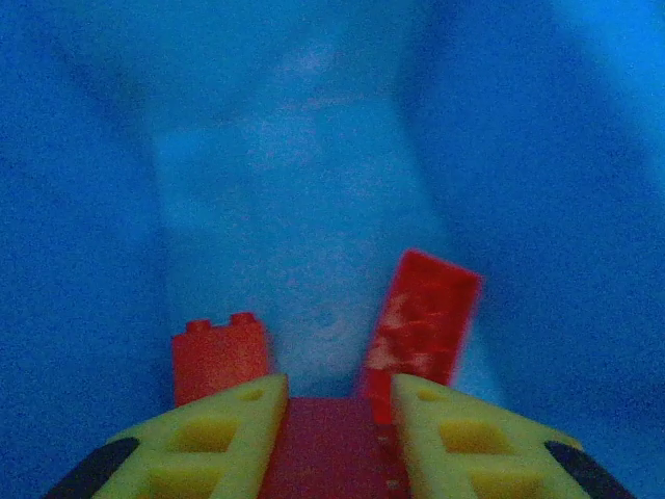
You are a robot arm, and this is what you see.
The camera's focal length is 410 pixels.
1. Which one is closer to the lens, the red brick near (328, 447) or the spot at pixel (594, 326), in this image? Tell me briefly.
The red brick near (328, 447), by the look of it.
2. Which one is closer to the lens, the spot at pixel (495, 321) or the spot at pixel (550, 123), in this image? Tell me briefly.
The spot at pixel (550, 123), by the look of it.
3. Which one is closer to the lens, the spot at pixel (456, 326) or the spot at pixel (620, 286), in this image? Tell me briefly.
The spot at pixel (620, 286), by the look of it.
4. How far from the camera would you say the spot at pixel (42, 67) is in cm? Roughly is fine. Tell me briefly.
Maybe 11 centimetres.
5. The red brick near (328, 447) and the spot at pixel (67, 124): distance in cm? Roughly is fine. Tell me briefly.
Just about 12 centimetres.
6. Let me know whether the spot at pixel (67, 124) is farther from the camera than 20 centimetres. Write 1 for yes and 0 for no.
0
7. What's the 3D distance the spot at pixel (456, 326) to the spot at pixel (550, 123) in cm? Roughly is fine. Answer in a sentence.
It comes to 8 centimetres.
